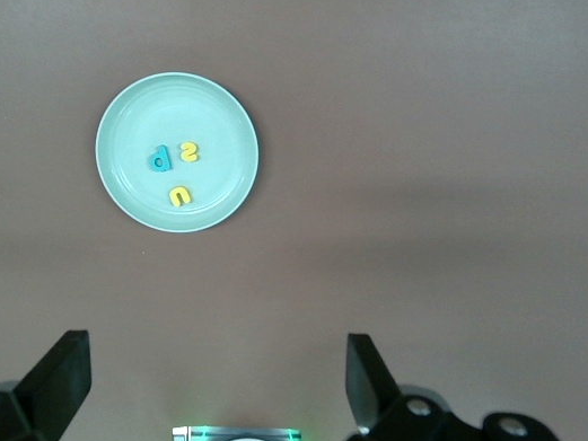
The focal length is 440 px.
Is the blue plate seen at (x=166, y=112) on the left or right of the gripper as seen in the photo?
Should be left.

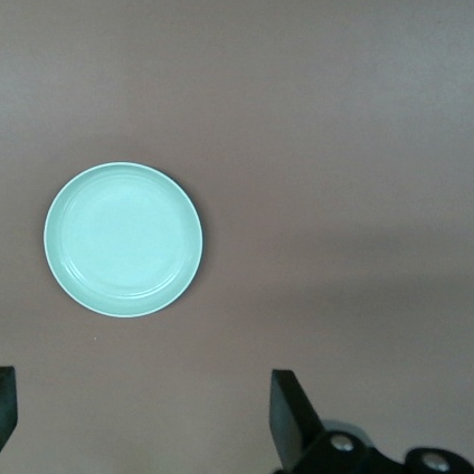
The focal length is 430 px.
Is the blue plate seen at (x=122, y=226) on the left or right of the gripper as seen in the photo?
Should be left.

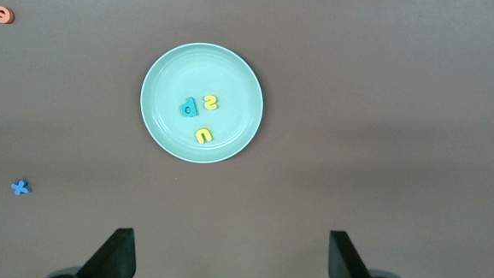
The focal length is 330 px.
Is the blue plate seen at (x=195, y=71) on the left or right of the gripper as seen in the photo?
Should be left.

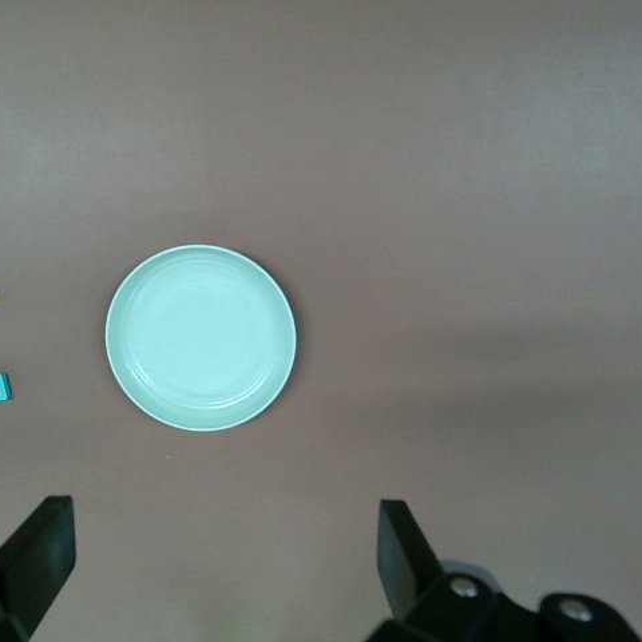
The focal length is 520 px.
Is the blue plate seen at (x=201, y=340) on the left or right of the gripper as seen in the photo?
Should be left.

